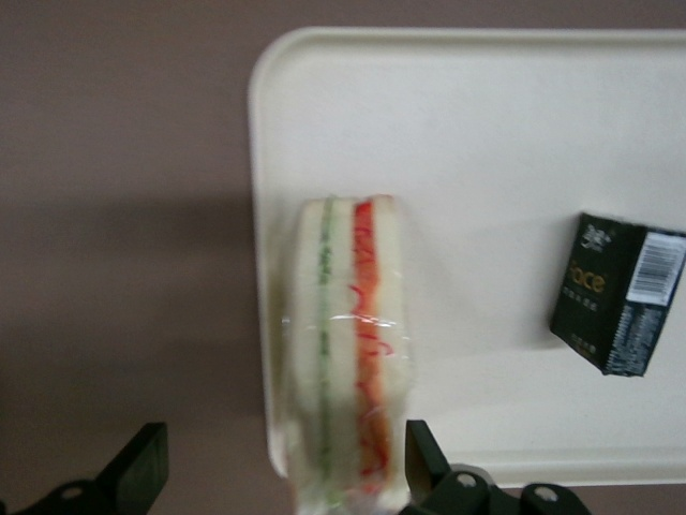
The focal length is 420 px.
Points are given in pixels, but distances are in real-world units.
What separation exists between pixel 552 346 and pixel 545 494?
0.18 metres

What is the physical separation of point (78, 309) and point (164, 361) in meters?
0.06

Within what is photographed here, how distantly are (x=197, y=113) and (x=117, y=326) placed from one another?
0.438 feet

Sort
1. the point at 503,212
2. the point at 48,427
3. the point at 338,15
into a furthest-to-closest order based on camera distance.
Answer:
the point at 48,427
the point at 503,212
the point at 338,15

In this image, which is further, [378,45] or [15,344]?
[15,344]

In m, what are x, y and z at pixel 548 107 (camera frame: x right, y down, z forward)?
(0.109, -0.084, 0.223)

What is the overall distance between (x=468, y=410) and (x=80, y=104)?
0.28 metres

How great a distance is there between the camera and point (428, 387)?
0.26 m

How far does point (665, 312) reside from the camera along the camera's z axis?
19.6 cm

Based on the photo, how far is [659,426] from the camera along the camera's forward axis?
273 millimetres

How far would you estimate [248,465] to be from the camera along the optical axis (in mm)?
271

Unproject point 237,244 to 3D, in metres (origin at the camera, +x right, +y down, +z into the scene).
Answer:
(-0.062, -0.011, 0.237)

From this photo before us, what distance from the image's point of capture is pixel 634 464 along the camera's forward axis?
279 millimetres

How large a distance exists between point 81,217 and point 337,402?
0.18 m

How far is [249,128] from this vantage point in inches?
8.74

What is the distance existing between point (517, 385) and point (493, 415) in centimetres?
2.5

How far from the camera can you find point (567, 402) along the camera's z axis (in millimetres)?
267

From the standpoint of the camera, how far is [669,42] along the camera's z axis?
0.21 m

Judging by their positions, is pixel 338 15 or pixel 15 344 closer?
pixel 338 15

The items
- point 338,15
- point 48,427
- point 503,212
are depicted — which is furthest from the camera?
point 48,427

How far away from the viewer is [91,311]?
9.59 inches

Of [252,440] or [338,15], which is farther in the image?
[252,440]

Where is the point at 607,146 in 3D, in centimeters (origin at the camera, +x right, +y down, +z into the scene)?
(14.4, -6.4, 22.8)
